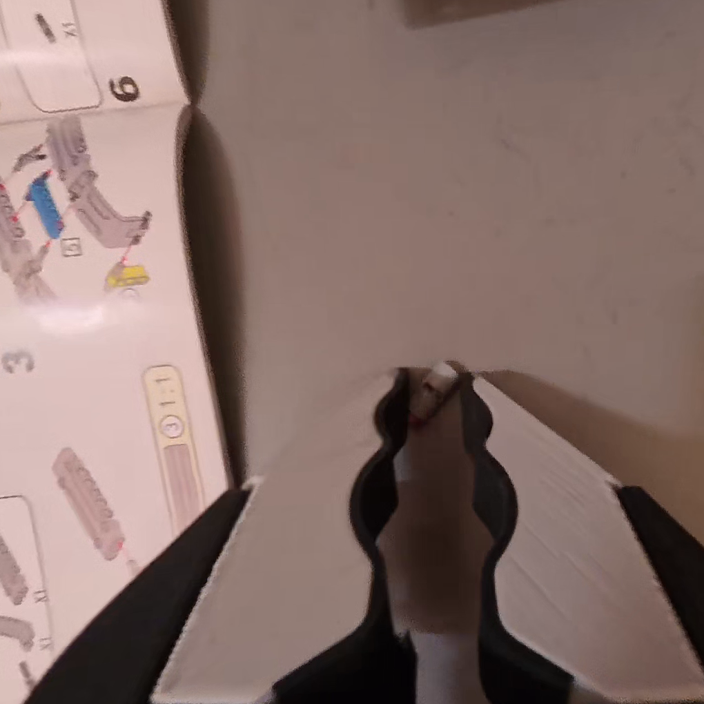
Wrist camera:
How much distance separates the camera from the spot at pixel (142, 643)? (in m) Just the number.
0.070
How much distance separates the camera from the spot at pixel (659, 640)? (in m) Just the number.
0.059
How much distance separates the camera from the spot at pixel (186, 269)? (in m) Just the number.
0.152
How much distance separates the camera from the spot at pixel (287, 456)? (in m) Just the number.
0.103
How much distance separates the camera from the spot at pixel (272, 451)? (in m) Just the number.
0.158
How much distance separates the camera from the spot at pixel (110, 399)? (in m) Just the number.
0.155
